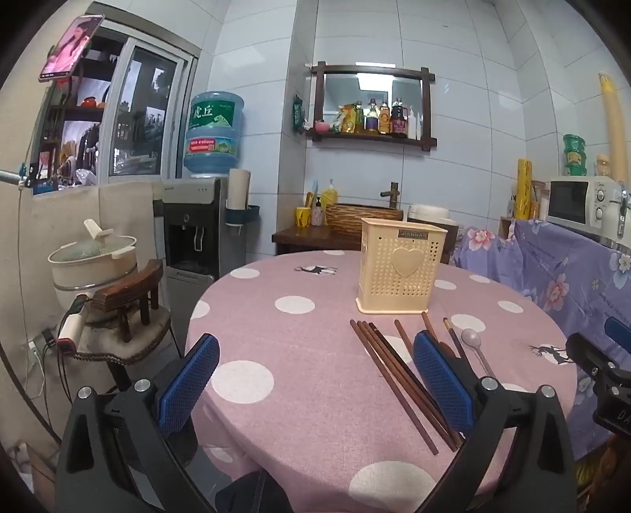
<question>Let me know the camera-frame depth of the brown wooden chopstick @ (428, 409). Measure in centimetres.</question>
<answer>19.7 centimeters</answer>
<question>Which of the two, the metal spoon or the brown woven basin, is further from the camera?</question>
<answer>the brown woven basin</answer>
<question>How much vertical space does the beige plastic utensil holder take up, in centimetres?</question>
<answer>15.2 centimeters</answer>
